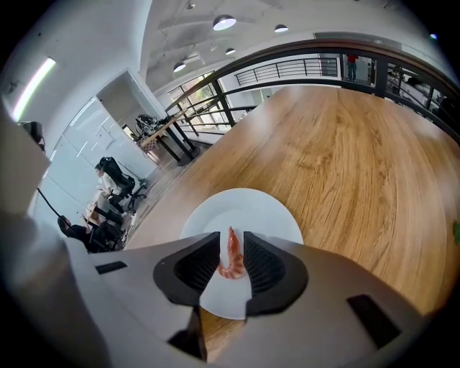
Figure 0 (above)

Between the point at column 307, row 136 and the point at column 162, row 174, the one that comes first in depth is the point at column 307, row 136.
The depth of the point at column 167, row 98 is 3647 mm.
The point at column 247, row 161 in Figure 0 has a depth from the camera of 203 mm.
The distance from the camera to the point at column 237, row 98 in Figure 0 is 5474 mm.
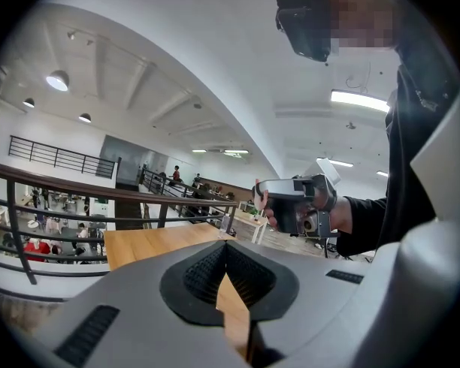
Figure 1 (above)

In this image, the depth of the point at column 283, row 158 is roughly 3643 mm.
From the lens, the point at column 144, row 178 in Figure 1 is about 4444 mm away.
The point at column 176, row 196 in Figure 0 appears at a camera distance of 238 mm.
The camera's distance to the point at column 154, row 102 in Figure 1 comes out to 3085 mm.
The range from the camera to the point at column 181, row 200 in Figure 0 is 220 mm.
